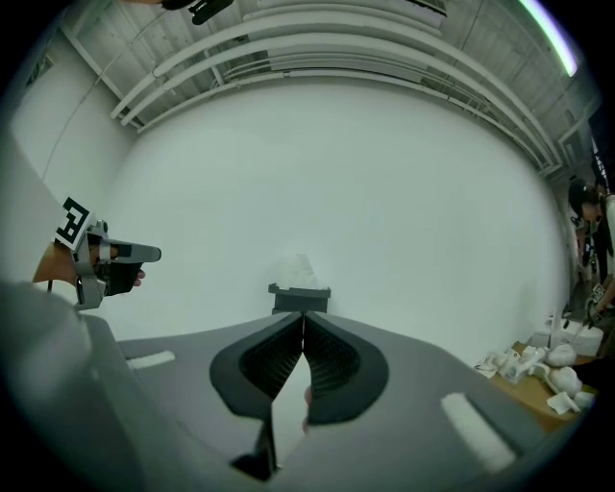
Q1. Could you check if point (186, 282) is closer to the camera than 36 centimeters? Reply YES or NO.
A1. NO

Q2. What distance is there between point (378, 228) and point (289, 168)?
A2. Approximately 44.0 centimeters.

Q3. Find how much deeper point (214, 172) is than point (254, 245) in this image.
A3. That's about 10.8 centimeters.

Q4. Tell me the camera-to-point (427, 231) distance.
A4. I'd estimate 48.8 centimeters.

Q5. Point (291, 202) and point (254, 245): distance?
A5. Around 21.9 centimeters, point to point.

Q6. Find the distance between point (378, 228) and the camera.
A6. Somewhere near 51.2 centimeters.

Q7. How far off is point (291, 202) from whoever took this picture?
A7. 54.9 centimeters.

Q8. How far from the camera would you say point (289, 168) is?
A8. Point (289, 168) sits about 58.8 centimeters away.

